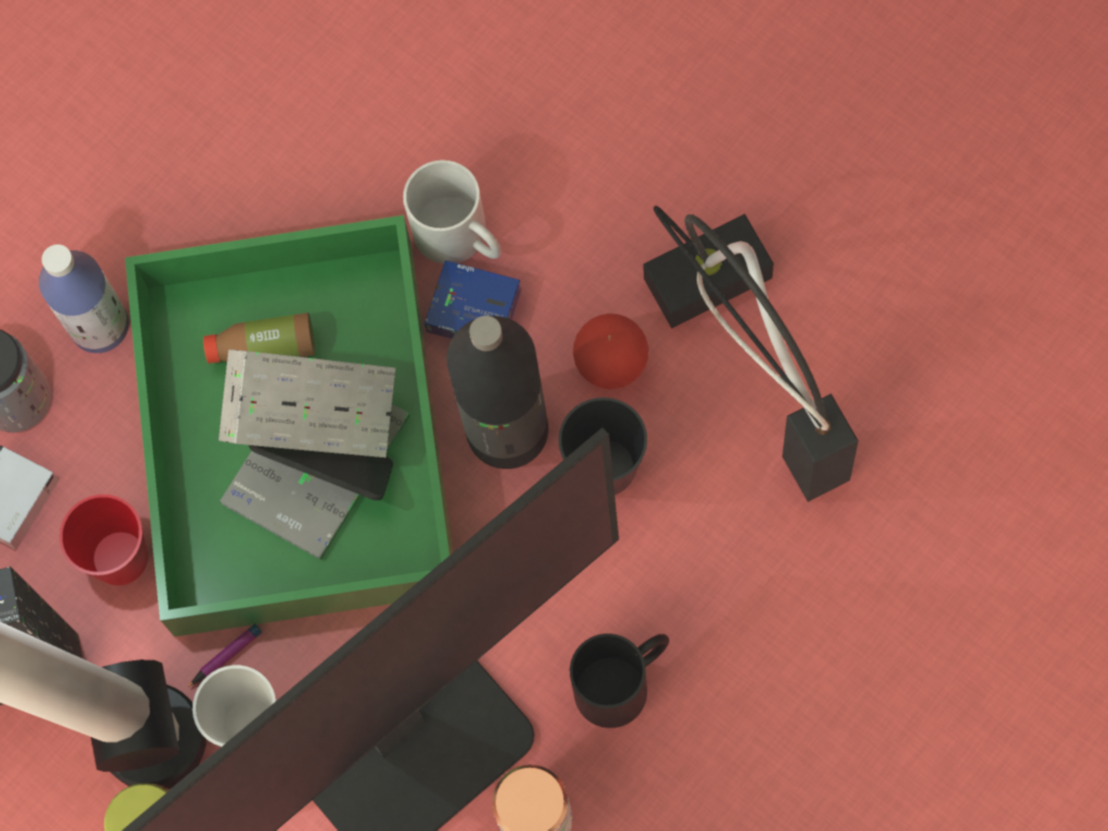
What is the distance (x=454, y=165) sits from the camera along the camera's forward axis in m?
2.726

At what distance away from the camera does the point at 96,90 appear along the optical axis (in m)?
2.879

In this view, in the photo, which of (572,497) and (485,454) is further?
(485,454)

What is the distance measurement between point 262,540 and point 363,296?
290 mm

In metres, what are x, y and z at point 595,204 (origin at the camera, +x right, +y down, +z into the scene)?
(0.045, -0.230, 2.806)

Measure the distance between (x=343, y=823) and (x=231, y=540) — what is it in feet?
1.067

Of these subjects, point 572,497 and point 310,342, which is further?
point 310,342

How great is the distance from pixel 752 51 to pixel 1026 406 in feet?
1.652

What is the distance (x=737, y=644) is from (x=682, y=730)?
107 millimetres

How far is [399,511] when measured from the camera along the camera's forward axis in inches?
106.59

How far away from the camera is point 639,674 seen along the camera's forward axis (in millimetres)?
2640

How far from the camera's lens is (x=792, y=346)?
7.972ft

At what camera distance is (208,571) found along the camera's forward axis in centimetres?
269.8

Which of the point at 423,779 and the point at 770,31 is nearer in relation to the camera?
the point at 423,779

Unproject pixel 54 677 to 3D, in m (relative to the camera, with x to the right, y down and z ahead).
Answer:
(-0.442, 0.232, 2.277)

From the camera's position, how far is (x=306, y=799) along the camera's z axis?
2472 millimetres

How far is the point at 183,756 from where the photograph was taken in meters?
2.606
